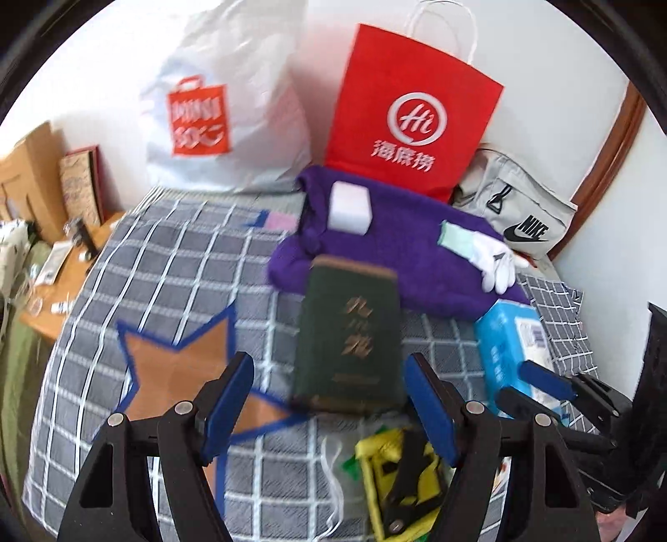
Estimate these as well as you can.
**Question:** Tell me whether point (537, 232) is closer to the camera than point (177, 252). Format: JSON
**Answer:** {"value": false}

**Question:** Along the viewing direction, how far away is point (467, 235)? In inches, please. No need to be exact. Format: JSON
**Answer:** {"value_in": 14}

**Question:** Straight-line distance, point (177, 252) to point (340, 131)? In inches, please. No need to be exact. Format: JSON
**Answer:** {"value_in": 11}

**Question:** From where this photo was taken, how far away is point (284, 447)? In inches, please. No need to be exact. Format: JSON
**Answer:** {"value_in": 7}

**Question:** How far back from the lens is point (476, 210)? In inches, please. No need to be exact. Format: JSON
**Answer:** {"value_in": 16}

